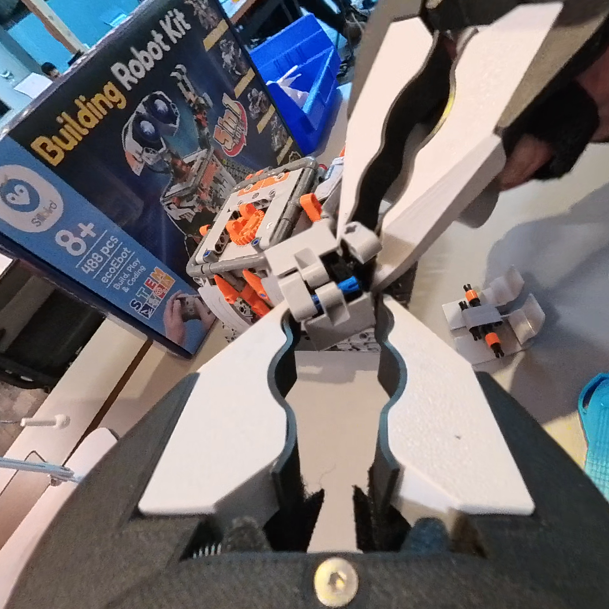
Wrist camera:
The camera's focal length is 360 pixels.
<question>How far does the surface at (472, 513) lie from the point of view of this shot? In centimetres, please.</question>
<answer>5.6 cm</answer>
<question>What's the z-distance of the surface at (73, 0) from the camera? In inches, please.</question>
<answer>217.3 in</answer>
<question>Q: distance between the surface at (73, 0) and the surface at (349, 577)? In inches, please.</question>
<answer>292.9 in</answer>
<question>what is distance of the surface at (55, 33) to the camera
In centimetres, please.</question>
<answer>555.1 cm</answer>
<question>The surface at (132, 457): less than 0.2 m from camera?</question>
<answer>yes</answer>
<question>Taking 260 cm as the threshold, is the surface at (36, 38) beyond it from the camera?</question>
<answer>yes</answer>
